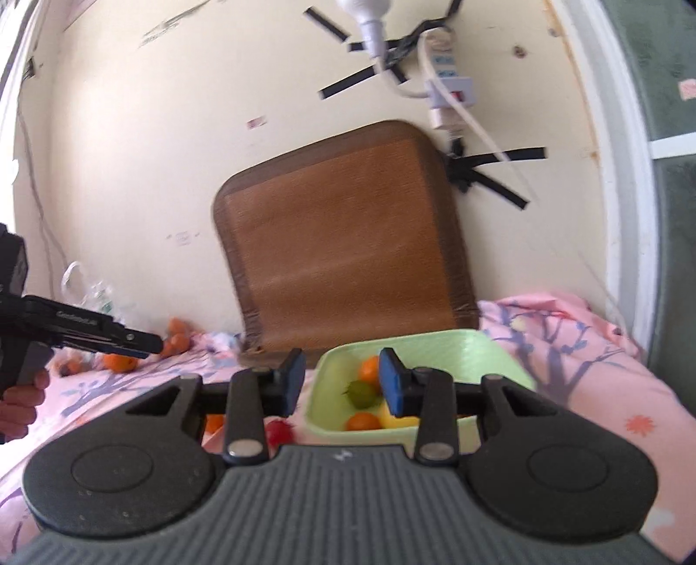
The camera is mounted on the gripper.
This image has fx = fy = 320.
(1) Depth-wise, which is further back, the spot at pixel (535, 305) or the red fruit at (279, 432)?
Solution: The spot at pixel (535, 305).
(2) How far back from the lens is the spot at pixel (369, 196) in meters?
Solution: About 0.465m.
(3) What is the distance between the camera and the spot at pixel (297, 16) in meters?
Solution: About 0.444m.
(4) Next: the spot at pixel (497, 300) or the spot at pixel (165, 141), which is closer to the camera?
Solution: The spot at pixel (497, 300).
